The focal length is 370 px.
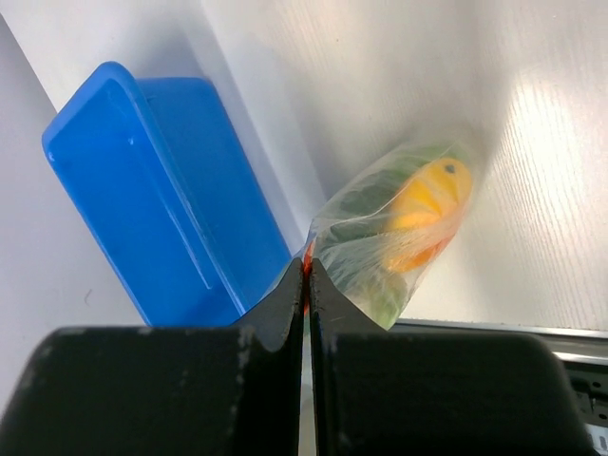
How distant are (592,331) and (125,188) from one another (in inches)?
25.64

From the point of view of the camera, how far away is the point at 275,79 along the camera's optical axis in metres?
0.407

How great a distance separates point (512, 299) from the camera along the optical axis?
366mm

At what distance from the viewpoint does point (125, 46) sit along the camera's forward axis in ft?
1.732

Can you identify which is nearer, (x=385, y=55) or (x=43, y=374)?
(x=43, y=374)

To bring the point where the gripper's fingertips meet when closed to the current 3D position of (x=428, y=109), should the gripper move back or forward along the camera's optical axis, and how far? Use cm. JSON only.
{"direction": "forward", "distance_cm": 17.9}

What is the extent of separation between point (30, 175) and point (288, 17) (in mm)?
690

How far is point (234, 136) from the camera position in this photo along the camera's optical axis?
1.564 ft

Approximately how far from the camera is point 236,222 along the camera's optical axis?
45.3cm

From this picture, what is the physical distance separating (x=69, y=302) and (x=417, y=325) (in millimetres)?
731

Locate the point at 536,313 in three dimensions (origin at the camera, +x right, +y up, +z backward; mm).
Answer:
(221, -80, -357)

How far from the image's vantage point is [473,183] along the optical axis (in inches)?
13.23

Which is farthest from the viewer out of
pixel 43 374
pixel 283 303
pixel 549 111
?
pixel 549 111

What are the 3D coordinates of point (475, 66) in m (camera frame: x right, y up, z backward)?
(0.133, 0.130, -0.293)

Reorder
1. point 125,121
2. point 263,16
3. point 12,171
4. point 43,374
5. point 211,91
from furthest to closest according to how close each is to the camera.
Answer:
1. point 12,171
2. point 125,121
3. point 211,91
4. point 263,16
5. point 43,374

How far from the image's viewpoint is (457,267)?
38.4 centimetres

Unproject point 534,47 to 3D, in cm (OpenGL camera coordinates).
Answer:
(16.4, 13.2, -26.6)

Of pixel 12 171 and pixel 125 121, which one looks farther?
pixel 12 171

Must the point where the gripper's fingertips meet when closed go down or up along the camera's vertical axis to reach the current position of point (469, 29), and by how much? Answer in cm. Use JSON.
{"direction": "up", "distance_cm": 17.2}

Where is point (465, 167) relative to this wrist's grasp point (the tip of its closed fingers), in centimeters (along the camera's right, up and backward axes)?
(13.1, 6.8, -15.4)

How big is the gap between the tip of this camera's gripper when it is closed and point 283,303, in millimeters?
46

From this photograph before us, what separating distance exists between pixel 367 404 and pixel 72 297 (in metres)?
0.932

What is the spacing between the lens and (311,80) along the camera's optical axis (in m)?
0.382

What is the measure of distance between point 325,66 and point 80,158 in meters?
0.435

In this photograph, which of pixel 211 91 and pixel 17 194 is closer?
pixel 211 91

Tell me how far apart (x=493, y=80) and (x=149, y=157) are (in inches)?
20.78

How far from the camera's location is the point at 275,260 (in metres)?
0.504
